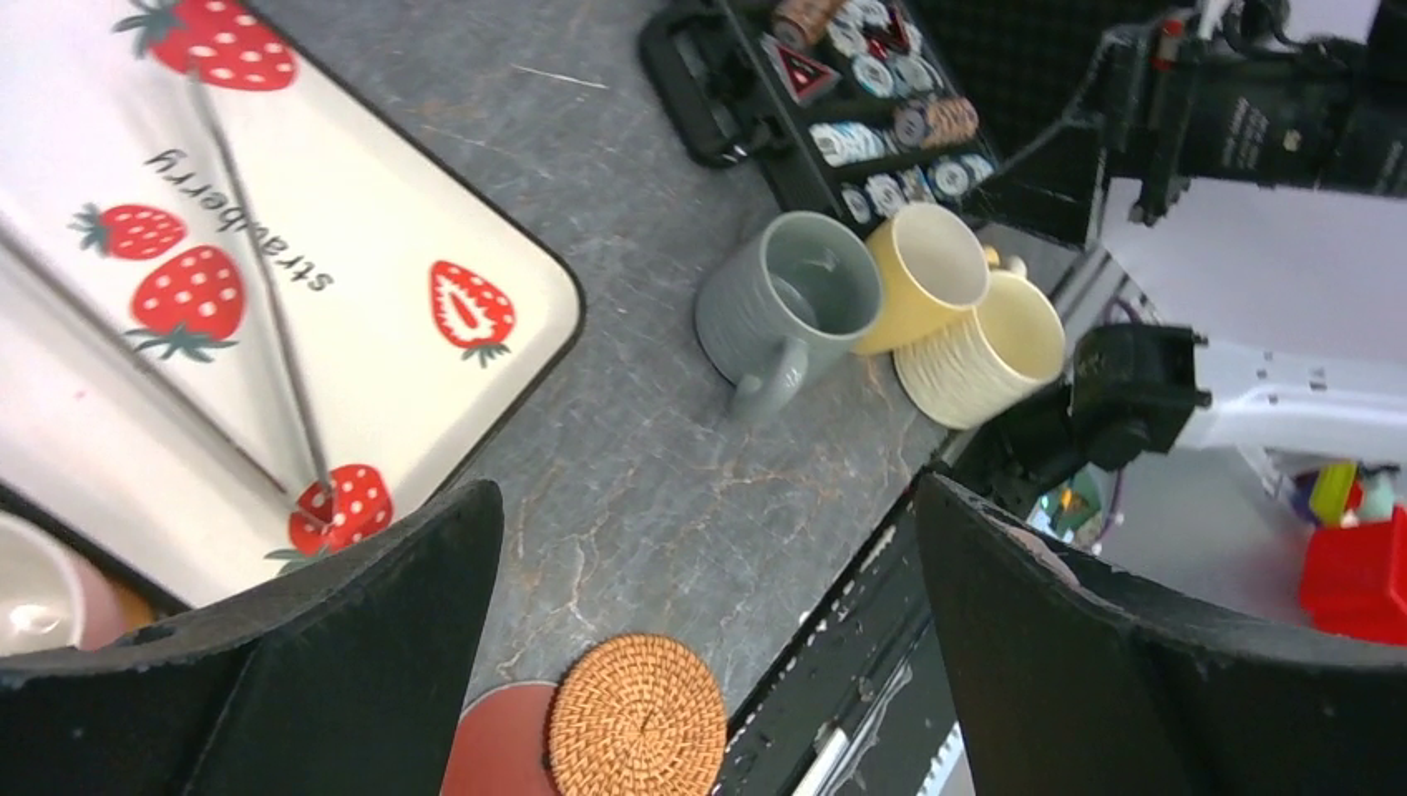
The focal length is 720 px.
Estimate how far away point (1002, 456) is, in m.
0.56
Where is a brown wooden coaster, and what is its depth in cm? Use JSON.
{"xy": [637, 737], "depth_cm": 37.3}
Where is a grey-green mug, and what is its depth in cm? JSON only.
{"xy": [769, 355], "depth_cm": 44.4}
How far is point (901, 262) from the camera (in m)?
0.45
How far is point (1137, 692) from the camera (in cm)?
7.1
